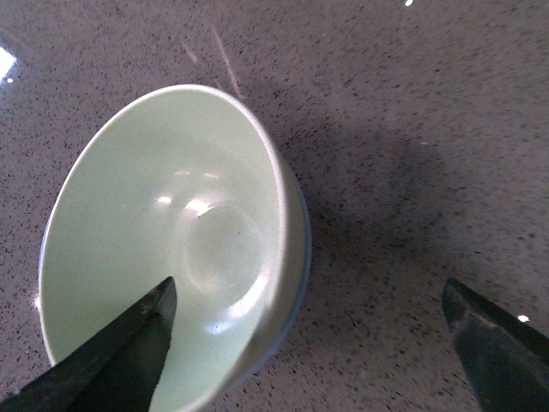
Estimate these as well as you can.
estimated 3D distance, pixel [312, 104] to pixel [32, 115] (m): 0.224
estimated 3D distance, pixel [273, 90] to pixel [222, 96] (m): 0.105
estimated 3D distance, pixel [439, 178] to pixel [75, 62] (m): 0.284
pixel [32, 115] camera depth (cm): 27.0
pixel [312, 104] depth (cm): 21.6
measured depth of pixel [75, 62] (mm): 273
